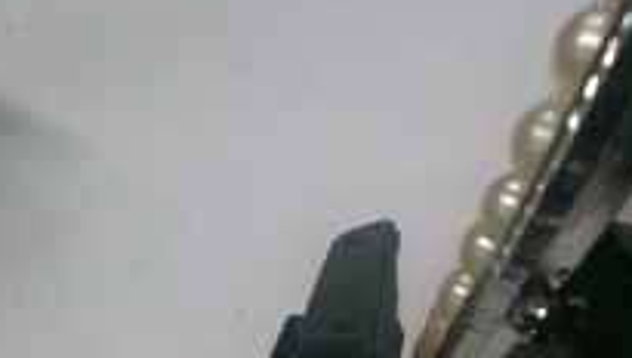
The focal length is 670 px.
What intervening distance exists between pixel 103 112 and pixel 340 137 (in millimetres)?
101

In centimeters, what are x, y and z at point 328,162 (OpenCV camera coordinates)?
(0.5, -0.5, 22.2)

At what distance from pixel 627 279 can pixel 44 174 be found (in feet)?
0.73

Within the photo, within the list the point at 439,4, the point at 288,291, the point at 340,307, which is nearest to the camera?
the point at 340,307

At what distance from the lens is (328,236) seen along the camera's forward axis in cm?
19.8

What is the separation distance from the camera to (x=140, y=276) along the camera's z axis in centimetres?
20.8

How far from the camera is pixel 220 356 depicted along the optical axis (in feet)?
0.58

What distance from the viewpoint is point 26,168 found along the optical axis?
0.869ft

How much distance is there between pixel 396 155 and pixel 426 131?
0.046 ft

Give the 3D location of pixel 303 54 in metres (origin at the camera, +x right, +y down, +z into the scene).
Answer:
(-0.003, -0.048, 0.271)

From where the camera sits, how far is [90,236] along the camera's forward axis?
22.8cm

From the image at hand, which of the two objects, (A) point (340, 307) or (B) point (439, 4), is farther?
(B) point (439, 4)

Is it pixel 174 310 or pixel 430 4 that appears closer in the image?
pixel 174 310

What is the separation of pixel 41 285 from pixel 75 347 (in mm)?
31

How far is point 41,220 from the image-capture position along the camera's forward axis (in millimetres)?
240

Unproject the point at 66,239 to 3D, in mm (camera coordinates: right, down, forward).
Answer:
(-78, 20, 230)

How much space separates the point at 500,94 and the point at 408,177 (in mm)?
47

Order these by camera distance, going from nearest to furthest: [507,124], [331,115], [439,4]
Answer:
[507,124] → [331,115] → [439,4]

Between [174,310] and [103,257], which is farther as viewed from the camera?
[103,257]

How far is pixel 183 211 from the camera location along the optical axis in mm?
224

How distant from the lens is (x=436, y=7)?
0.27 m

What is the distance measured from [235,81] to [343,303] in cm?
19.7

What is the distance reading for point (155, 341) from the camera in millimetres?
189
